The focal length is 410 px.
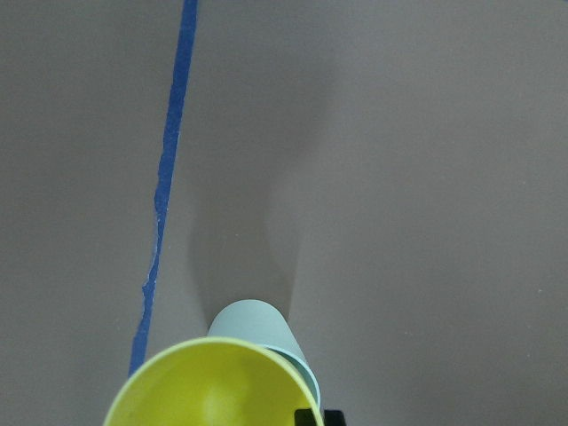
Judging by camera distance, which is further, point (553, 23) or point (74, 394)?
point (74, 394)

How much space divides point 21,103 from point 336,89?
20.5cm

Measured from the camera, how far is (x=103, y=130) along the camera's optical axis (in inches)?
10.60

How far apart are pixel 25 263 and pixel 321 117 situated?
8.98 inches

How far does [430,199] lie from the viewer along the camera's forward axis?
0.305 m

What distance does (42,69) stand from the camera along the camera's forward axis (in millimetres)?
257

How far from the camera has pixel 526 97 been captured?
296 mm

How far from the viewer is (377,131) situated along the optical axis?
290 millimetres

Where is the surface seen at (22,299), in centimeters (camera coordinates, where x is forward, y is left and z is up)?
(28.7, 18.4, -6.2)

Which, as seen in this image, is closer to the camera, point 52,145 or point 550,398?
point 52,145

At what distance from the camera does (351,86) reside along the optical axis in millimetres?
281

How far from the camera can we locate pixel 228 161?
282mm

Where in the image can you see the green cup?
(253, 327)

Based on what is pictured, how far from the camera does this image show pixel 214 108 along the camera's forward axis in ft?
0.898

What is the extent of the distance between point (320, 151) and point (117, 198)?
0.144 m

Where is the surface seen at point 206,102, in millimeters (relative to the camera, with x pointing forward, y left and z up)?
(272, 52, 73)

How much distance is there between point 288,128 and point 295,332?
0.154 metres
